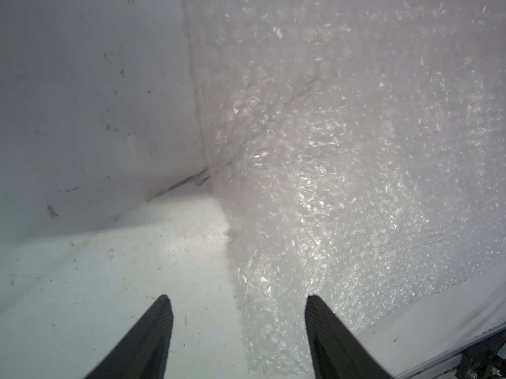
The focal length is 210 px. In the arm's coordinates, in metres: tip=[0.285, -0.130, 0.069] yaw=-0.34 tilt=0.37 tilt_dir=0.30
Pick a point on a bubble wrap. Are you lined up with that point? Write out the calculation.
Bubble wrap: at (374, 109)
Where the gripper would land: (220, 247)
Error right in the picture ≈ 0.112 m
Error up in the picture ≈ 0.084 m
Picture right, in the arm's axes = (cos(yaw), sin(yaw)) = (cos(-0.34), sin(-0.34)) = (0.943, -0.333)
Picture up, in the arm's axes = (-sin(yaw), cos(yaw)) = (0.333, 0.943)
Move = error right · picture right + error up · picture up = 0.112 · (0.943, -0.333) + 0.084 · (0.333, 0.943) = (0.134, 0.042) m
New position = tip + move = (0.285, -0.130) + (0.134, 0.042) = (0.419, -0.088) m
Length of the move = √(0.134² + 0.042²) = 0.140 m
Lined up (within 0.02 m)? 0.140 ≥ 0.02, so no
